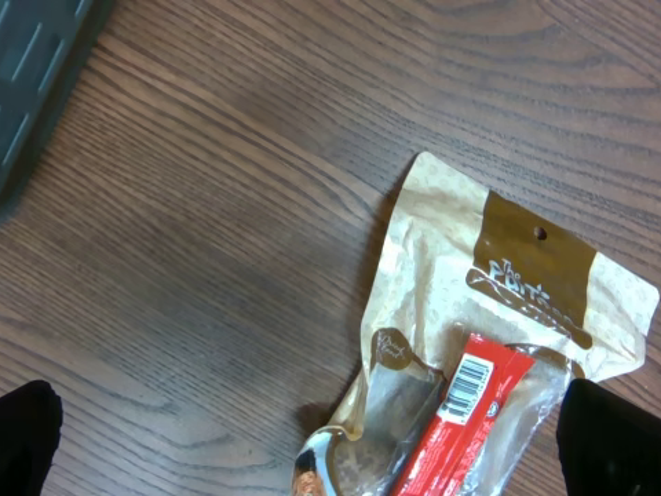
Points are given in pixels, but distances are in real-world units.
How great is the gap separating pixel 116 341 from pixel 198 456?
82 mm

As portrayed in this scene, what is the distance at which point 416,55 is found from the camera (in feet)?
0.79

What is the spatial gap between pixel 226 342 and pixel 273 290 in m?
0.04

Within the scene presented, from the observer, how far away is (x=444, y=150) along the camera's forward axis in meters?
0.24

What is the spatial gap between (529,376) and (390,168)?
0.12 metres

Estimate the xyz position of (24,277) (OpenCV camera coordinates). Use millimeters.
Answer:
(-172, 17, 238)

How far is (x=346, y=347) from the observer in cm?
25.2

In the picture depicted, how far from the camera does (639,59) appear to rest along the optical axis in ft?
0.81

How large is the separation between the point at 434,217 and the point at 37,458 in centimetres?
19.0

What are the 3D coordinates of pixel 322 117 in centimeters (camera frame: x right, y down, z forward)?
(-0.4, -7.0, 24.0)

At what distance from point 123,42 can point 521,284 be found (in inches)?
9.43

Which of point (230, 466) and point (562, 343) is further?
point (230, 466)

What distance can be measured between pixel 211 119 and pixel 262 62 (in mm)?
40

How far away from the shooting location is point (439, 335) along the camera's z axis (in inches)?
8.56

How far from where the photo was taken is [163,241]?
24.1 centimetres

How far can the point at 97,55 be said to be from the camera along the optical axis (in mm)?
230

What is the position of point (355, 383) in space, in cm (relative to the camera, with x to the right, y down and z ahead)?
(1.4, 7.5, 25.0)

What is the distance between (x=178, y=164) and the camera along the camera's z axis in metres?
0.24

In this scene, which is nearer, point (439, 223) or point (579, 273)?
point (439, 223)

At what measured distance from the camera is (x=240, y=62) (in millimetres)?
235
